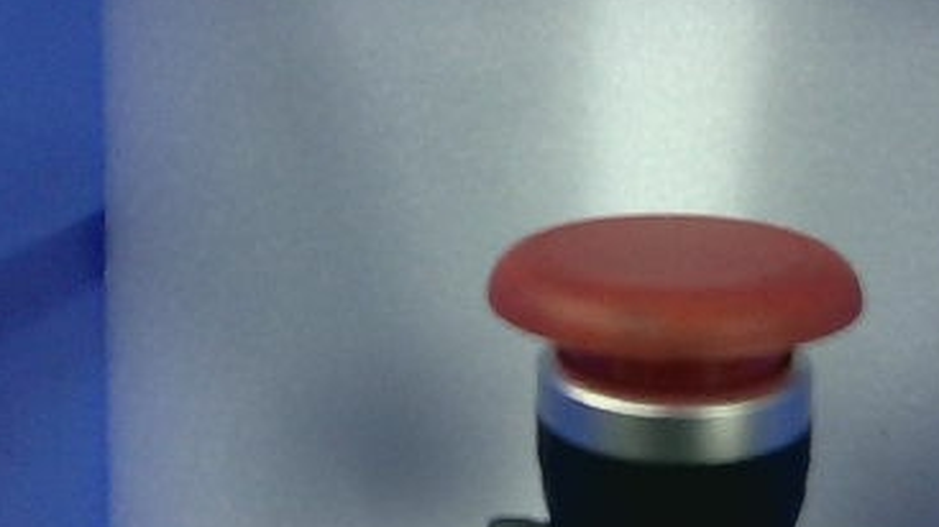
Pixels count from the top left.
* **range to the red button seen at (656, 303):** 13 centimeters
